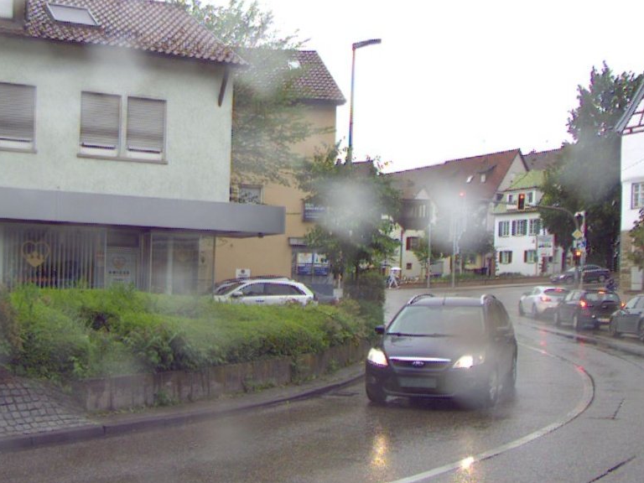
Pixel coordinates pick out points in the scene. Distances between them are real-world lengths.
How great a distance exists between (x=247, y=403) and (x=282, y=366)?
2.02 metres

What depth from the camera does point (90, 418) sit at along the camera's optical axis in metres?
9.46

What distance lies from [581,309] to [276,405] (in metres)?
22.6

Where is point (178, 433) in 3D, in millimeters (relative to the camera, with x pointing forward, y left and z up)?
(11022, 1951, -2515)

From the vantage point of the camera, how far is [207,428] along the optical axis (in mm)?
11620

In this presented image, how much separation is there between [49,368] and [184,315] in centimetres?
296

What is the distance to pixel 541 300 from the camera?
132 feet

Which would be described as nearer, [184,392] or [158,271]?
[184,392]

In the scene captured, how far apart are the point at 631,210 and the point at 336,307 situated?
4628 centimetres

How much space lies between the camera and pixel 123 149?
1978 centimetres

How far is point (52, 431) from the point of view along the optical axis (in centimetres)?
864

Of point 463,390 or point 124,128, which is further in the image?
point 124,128

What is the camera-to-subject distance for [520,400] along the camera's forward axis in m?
12.2

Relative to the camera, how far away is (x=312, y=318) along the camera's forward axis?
51.4ft

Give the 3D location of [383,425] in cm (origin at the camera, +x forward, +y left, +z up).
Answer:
(1225, -85, -256)

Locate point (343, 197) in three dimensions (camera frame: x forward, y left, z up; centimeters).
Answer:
(2025, -43, 99)

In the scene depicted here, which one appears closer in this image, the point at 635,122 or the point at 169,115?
the point at 169,115

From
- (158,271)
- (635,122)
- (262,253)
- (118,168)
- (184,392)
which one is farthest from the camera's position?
(635,122)

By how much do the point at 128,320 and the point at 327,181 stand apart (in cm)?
924

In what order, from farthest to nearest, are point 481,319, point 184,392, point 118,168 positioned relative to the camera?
point 118,168, point 481,319, point 184,392

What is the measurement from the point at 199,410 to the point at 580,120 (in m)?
74.5

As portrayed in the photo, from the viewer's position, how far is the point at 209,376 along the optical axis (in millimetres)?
11814

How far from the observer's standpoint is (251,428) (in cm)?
1270
